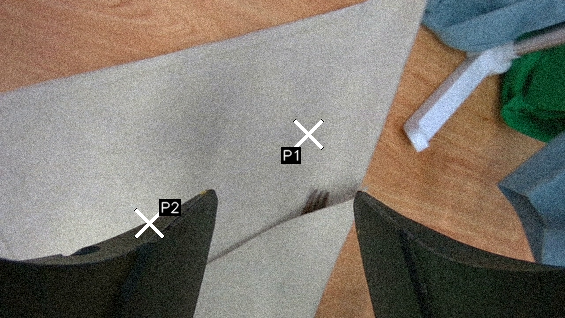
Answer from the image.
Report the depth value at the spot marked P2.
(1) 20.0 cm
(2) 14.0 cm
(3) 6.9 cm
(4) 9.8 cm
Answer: (4)
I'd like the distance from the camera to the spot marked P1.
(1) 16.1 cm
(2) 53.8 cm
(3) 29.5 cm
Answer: (3)
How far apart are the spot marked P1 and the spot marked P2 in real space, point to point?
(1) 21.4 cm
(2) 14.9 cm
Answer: (1)
